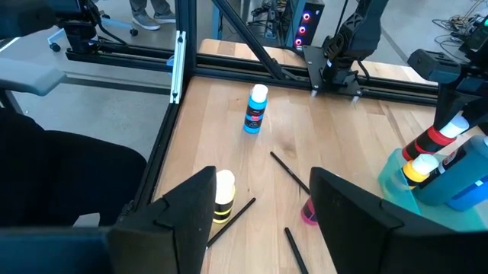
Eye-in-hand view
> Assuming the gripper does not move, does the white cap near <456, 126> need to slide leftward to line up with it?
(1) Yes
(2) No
1
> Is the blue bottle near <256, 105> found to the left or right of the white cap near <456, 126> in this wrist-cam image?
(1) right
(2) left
2
